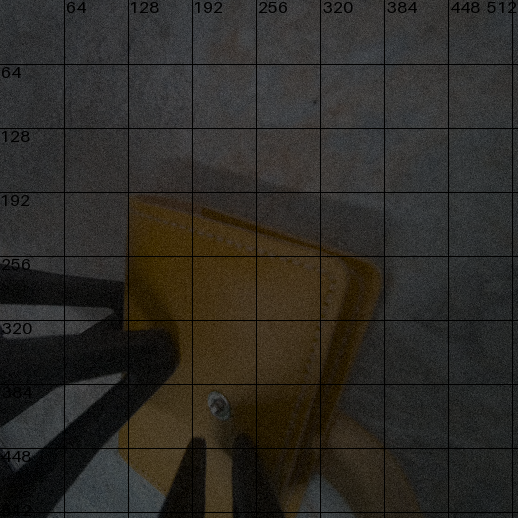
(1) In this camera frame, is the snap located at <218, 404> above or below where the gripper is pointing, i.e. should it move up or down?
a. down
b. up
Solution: b.
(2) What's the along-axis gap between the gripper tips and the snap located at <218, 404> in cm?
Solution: 0.6 cm
